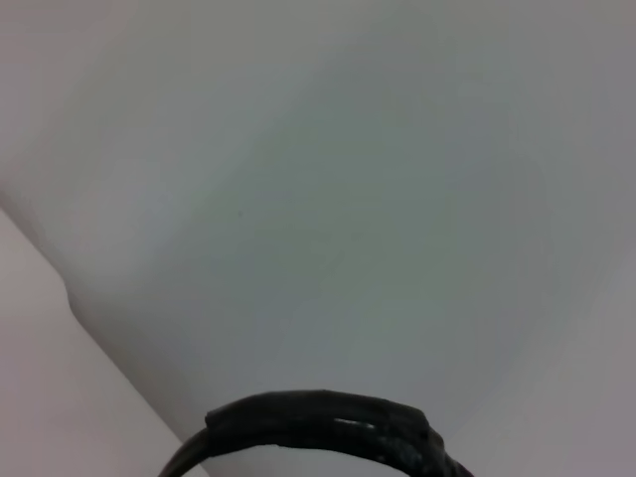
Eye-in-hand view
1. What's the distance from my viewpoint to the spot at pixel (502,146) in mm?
451 mm
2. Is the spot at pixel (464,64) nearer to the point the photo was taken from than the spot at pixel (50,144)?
Yes
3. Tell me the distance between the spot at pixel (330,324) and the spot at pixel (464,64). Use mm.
229 mm
